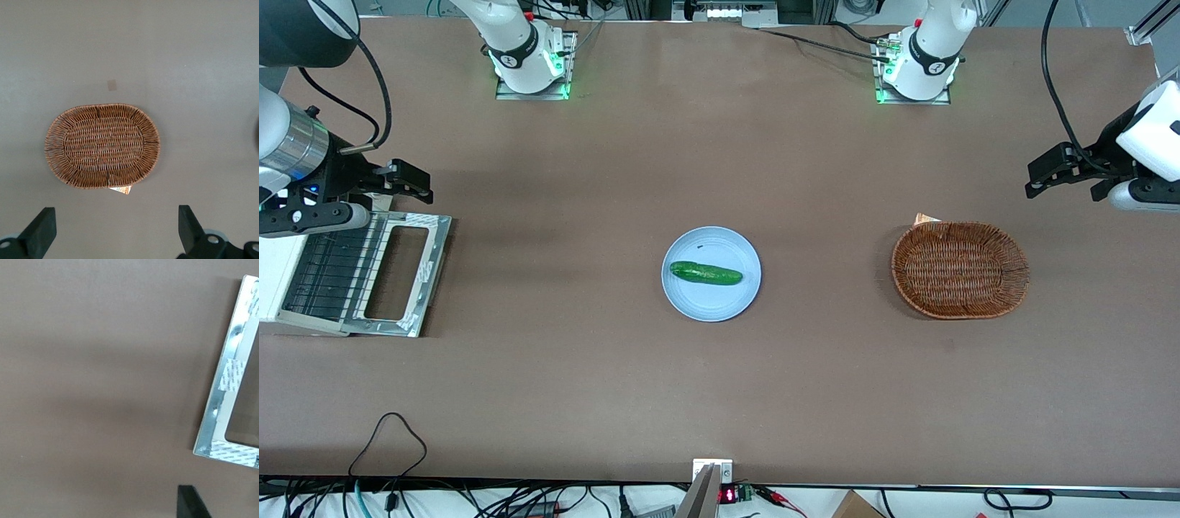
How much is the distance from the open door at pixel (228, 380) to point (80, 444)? 0.268 m
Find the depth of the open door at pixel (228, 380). 0.523 m
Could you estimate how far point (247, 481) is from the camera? 0.614 m
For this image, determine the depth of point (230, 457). 0.561 m
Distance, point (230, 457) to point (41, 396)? 0.328 m
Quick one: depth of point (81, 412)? 0.564 m
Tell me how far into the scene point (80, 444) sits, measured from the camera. 0.580 m
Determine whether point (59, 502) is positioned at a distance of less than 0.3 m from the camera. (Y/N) N
